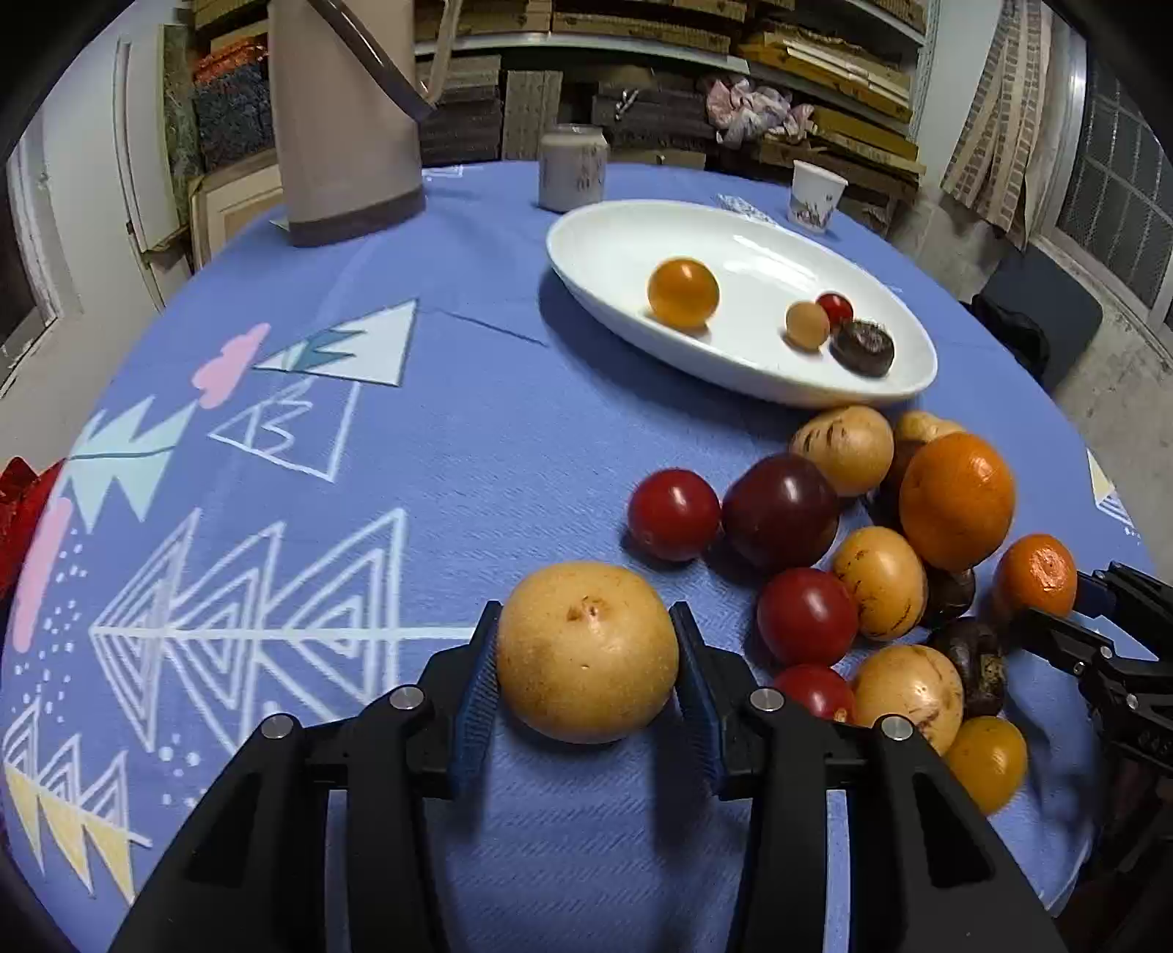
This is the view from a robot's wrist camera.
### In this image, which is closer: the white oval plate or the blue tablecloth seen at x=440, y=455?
The blue tablecloth

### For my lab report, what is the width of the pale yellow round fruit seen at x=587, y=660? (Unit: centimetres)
4.2 cm

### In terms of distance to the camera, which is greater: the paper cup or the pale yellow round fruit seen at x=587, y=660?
The paper cup

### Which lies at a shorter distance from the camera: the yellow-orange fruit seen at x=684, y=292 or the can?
The yellow-orange fruit

